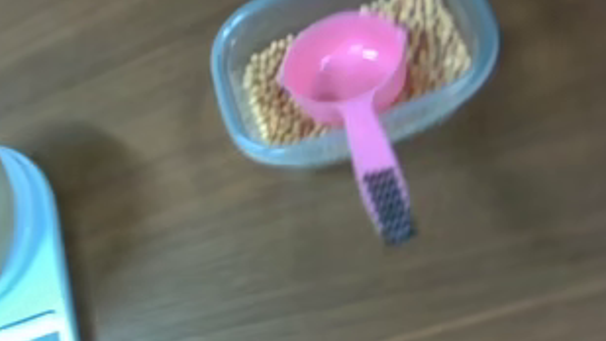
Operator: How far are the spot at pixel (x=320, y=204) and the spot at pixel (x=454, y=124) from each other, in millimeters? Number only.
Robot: 99
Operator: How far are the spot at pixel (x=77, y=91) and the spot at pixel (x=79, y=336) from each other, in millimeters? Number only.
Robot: 207
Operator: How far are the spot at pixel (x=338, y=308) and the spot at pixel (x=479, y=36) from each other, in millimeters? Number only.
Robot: 180
